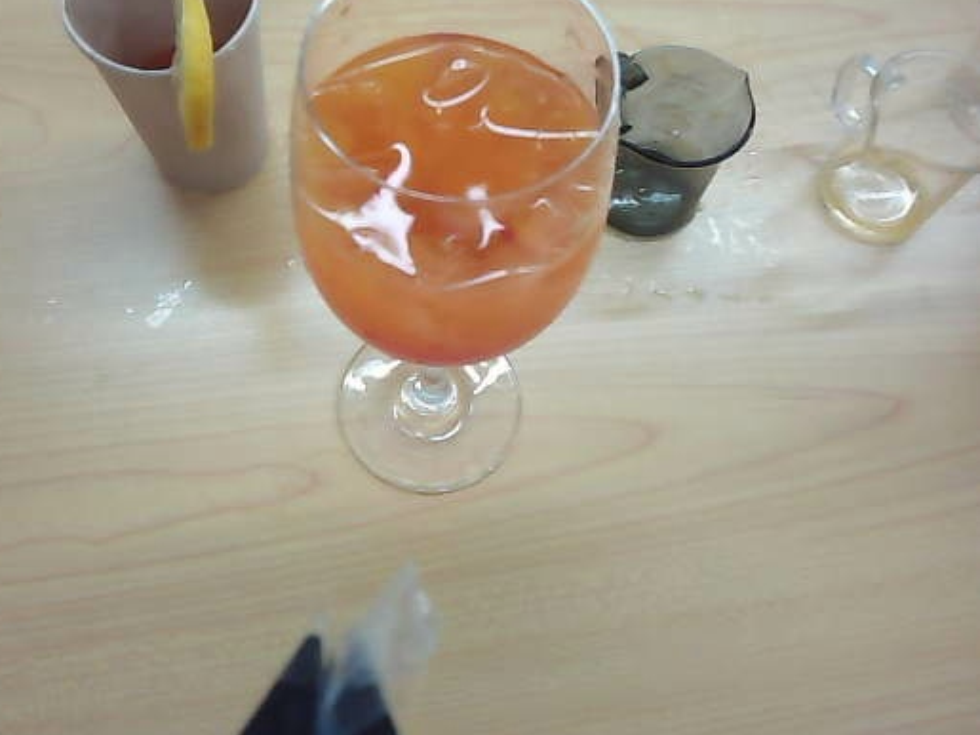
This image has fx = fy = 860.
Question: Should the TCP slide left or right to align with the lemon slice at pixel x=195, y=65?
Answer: Left.

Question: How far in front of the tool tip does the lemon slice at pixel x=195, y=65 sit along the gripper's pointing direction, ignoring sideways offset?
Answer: 0.217 meters.

